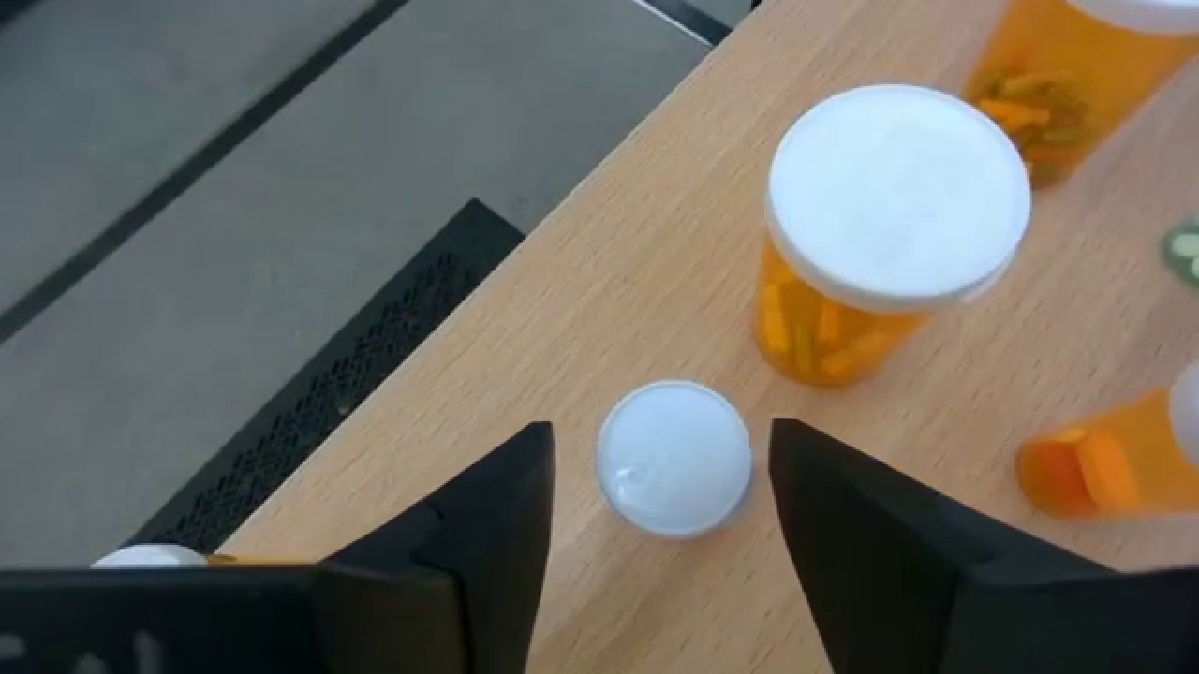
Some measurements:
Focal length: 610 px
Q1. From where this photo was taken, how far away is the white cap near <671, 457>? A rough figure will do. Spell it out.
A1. Ninety-nine millimetres.

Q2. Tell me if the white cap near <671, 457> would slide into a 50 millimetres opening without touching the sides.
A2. Yes.

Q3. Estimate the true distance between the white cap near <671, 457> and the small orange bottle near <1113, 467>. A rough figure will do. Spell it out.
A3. Ninety-two millimetres.

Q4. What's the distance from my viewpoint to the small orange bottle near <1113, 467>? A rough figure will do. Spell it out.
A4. One hundred nineteen millimetres.

